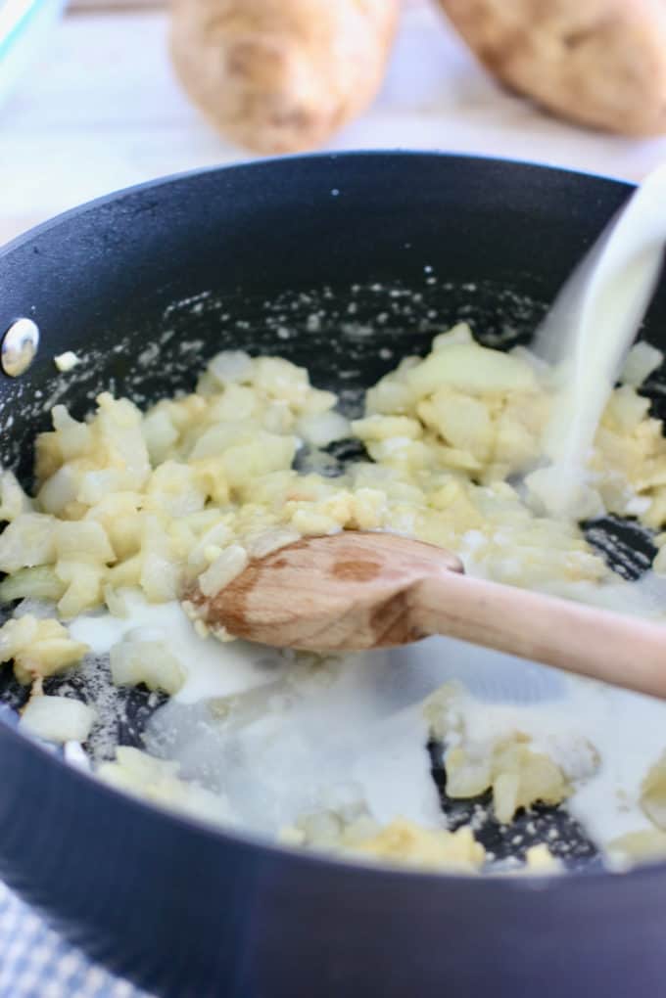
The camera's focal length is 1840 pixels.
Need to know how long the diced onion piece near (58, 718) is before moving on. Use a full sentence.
The longest visible dimension of the diced onion piece near (58, 718) is 16 mm.
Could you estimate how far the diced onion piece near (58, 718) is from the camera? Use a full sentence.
The range from the camera to the diced onion piece near (58, 718) is 402 mm.
